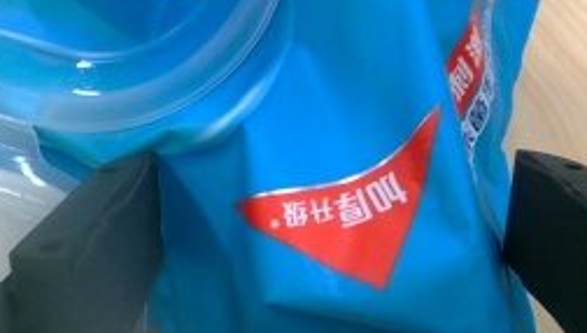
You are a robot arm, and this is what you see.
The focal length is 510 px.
Seen from the camera, pixel (413, 38) lies at a depth of 8.0 centimetres.
The real-world distance between pixel (103, 261) and pixel (401, 287) is approximately 4.4 centimetres.
The distance between the lens and pixel (248, 110) is 8.6 centimetres.
Pixel (185, 243) appears at a camera distance of 9.3 centimetres.
